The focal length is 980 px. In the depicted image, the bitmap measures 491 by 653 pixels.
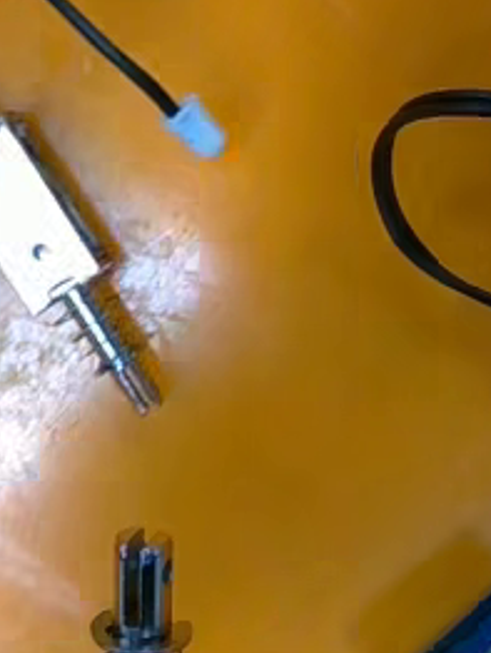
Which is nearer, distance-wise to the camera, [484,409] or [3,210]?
[3,210]

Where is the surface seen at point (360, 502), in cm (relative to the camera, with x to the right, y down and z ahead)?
(2.0, 3.1, 17.3)

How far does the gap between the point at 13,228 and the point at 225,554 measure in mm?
68

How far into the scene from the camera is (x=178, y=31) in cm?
16.2

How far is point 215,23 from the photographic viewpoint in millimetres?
162

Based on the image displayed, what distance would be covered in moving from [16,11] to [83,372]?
6.1cm

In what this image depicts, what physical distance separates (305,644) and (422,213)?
7.8cm

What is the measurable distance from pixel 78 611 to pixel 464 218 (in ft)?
0.314

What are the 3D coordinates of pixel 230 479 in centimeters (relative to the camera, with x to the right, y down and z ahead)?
(-0.3, 2.7, 17.1)

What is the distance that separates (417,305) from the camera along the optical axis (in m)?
0.169

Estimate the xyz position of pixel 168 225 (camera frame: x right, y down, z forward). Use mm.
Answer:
(-13, -17, 165)

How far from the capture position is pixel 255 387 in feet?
0.555

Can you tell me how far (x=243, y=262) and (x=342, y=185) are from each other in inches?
0.81

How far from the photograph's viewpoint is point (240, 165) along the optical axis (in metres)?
0.165

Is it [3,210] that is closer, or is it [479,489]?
[3,210]

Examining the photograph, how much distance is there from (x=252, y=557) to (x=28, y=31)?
0.320ft

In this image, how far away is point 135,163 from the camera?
0.164 meters

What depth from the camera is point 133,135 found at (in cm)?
16.3

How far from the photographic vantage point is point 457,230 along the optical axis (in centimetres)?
16.8

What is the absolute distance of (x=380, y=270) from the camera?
168mm
